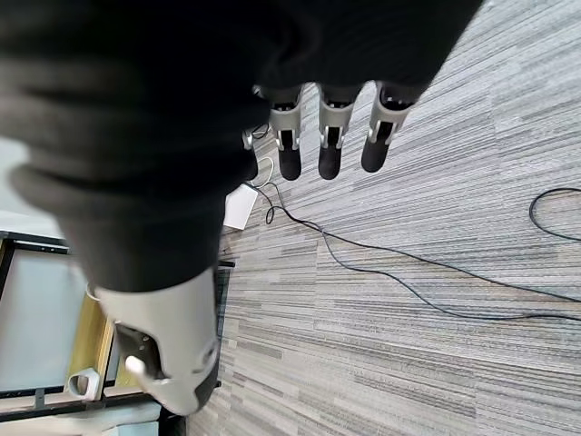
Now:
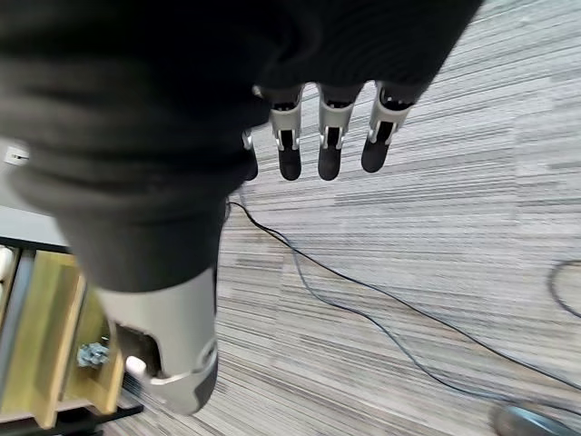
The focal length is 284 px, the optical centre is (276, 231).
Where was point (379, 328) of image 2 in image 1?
[395, 281]
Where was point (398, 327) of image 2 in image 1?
[411, 277]
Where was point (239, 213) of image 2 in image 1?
[280, 214]
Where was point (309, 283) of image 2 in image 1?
[338, 257]
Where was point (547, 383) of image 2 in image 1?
[537, 299]
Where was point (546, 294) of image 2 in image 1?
[529, 224]
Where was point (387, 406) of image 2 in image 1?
[407, 344]
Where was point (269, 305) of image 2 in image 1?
[309, 281]
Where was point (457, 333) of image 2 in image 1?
[458, 272]
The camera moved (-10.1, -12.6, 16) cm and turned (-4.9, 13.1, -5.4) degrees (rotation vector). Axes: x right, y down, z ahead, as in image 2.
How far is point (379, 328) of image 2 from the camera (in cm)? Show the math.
Same point in image 1: (395, 281)
Lens distortion: small
Without the rotation = (395, 281) rotated by (4.9, -13.1, 5.4) degrees = (320, 261)
Disparity in y = 261 - 328 = -67 px
Pixels from centre = 261 - 231 = 30 px
Depth = (focal length * move down - pixels from centre * move ahead) / disparity = (284 * (-12.6) - 30 * 16) / (-67) = (-3578.4 - 480) / (-67) = -4058.4 / (-67) = 60.6 cm
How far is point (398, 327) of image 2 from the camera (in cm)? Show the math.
Same point in image 1: (411, 277)
Lens distortion: small
Without the rotation = (411, 277) rotated by (4.9, -13.1, 5.4) degrees = (334, 258)
Disparity in y = 258 - 327 = -69 px
Pixels from centre = 258 - 231 = 27 px
Depth = (focal length * move down - pixels from centre * move ahead) / disparity = (284 * (-12.6) - 27 * 16) / (-69) = (-3578.4 - 432) / (-69) = -4010.4 / (-69) = 58.1 cm
